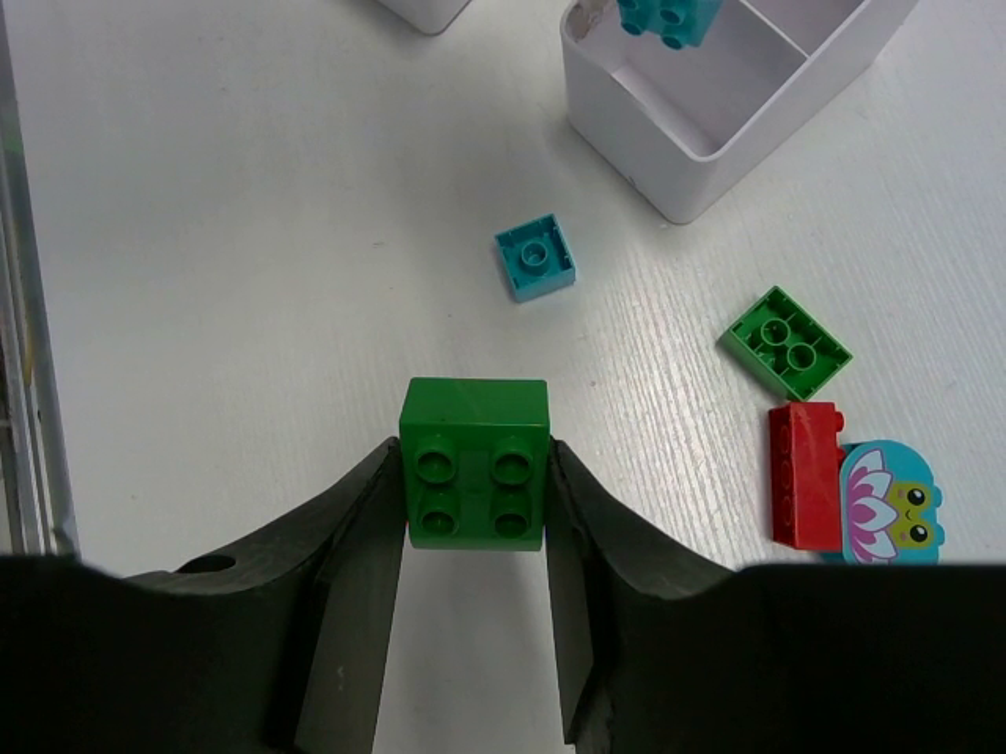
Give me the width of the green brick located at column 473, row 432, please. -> Close to 3.0 cm.
